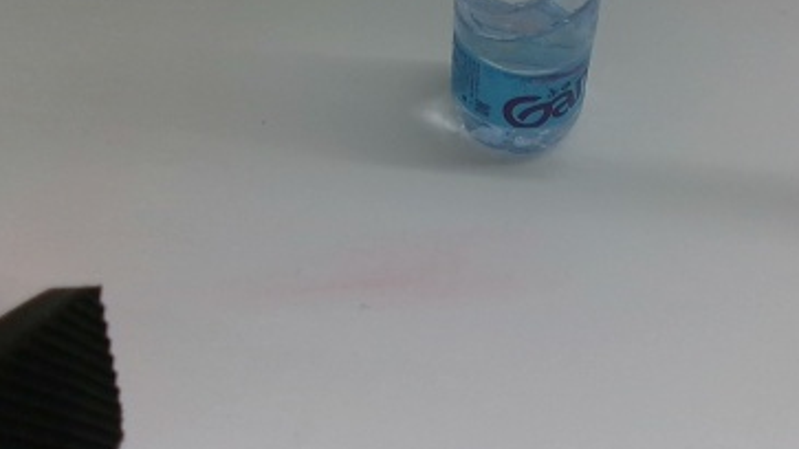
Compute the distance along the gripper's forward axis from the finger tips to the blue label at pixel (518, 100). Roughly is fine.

13 inches.

